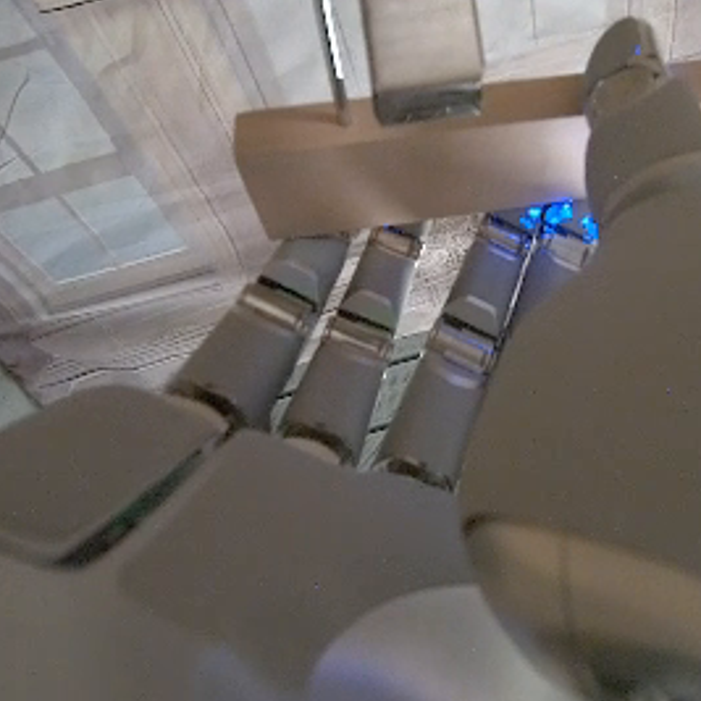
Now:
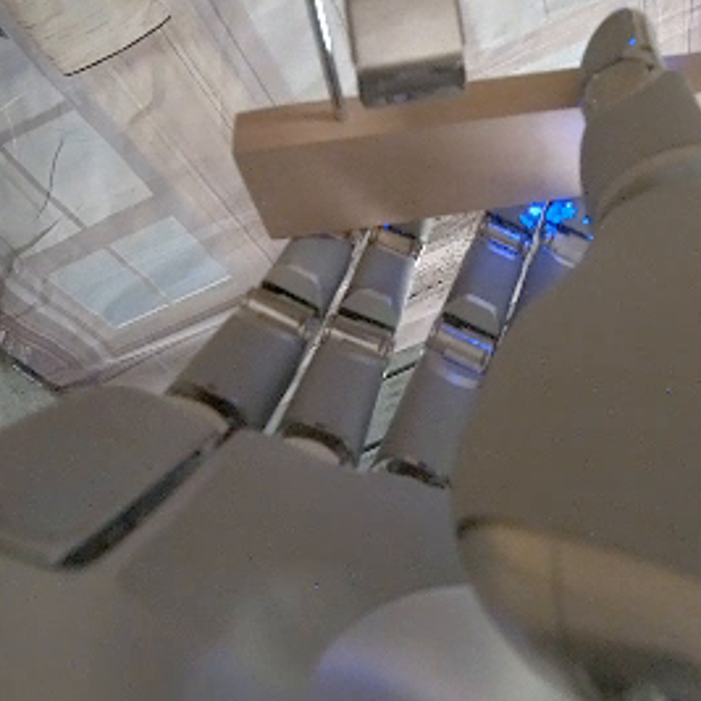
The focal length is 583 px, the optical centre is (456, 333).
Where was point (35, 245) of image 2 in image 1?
out of view
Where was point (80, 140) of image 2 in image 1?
[46, 81]
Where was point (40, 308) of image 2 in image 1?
out of view
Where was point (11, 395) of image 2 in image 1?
out of view
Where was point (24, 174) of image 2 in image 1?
out of view
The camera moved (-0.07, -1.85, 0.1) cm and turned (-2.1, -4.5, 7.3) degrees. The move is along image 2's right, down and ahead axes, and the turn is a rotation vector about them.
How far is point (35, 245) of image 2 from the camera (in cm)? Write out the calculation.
Match in image 1: out of view, so can't triangulate
Estimated depth ≈ 65.6 cm
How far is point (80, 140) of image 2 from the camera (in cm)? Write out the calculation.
Match in image 1: (46, 81)
Lens distortion: small, but non-square pixels can throw off triangulation
Estimated depth ≈ 58.4 cm
